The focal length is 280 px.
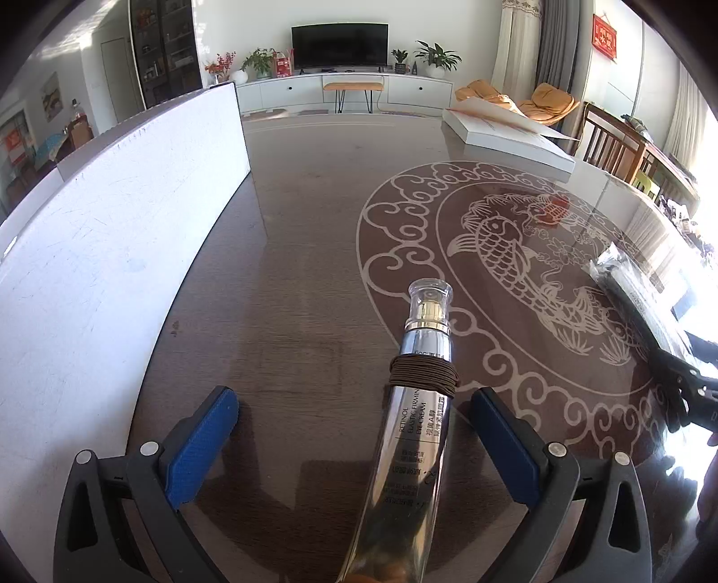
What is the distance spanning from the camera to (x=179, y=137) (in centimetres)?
12.2

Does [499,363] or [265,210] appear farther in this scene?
[265,210]

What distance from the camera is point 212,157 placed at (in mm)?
168

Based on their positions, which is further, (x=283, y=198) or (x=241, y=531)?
(x=283, y=198)

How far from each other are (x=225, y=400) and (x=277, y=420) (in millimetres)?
24

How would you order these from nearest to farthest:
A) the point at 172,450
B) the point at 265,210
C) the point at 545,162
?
the point at 172,450, the point at 265,210, the point at 545,162

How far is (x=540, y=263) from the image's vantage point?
166 mm

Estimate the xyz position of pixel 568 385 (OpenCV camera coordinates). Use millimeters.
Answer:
(118, 41, 112)

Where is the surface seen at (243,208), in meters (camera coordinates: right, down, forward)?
(-0.088, -0.083, 0.202)

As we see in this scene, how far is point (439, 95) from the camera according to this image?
6.264 ft

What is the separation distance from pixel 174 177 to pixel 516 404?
226 mm

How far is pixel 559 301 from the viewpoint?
14.6 centimetres

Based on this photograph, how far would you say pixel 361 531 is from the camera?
7.2 cm

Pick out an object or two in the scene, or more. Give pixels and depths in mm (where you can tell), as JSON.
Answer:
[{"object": "round brown table", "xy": [314, 269], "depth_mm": 159}, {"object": "silver eye-cream tube", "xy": [415, 431], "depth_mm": 86}, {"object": "white board", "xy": [112, 251]}]

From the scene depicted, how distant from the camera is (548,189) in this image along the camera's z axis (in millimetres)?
247

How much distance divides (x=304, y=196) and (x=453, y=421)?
19.2cm

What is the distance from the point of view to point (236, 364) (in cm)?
12.3

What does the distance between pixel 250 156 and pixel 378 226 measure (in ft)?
0.677
